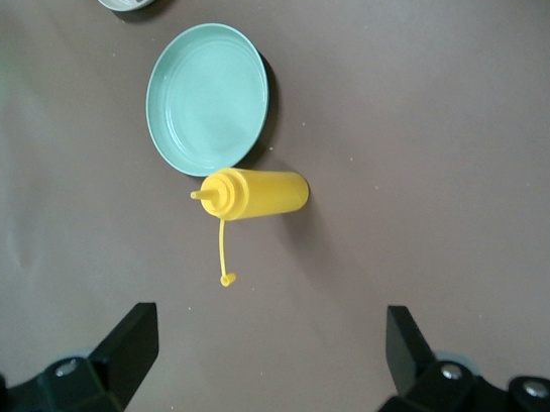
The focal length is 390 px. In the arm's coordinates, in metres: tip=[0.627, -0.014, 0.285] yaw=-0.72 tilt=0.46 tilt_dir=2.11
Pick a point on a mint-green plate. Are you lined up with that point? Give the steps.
Mint-green plate: at (208, 94)
Where the gripper would land: (401, 229)
Gap right in the image: about -0.255 m
Gap up in the image: about 0.173 m
Image right, in the arm's axes = (cos(yaw), sin(yaw)) = (cos(-0.72), sin(-0.72)) = (0.752, -0.659)
Image up, in the arm's axes = (-sin(yaw), cos(yaw)) = (0.659, 0.752)
Move = gap right * image right + gap up * image up = -0.255 * (0.752, -0.659) + 0.173 * (0.659, 0.752) = (-0.078, 0.298) m
Target = tip + move = (0.627, -0.014) + (-0.078, 0.298) = (0.549, 0.284) m
Length of the move = sqrt((-0.078)^2 + 0.298^2) = 0.308 m
Lined up (within 0.02 m)? 0.308 >= 0.02, so no
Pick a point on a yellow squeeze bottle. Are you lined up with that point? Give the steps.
Yellow squeeze bottle: at (234, 194)
Where the gripper would land: (401, 229)
Gap right in the image: about -0.115 m
Gap up in the image: about 0.044 m
Image right, in the arm's axes = (cos(yaw), sin(yaw)) = (cos(-0.72), sin(-0.72)) = (0.752, -0.659)
Image up, in the arm's axes = (-sin(yaw), cos(yaw)) = (0.659, 0.752)
Move = gap right * image right + gap up * image up = -0.115 * (0.752, -0.659) + 0.044 * (0.659, 0.752) = (-0.057, 0.109) m
Target = tip + move = (0.627, -0.014) + (-0.057, 0.109) = (0.570, 0.095) m
Length of the move = sqrt((-0.057)^2 + 0.109^2) = 0.123 m
Lined up (within 0.02 m)? 0.123 >= 0.02, so no
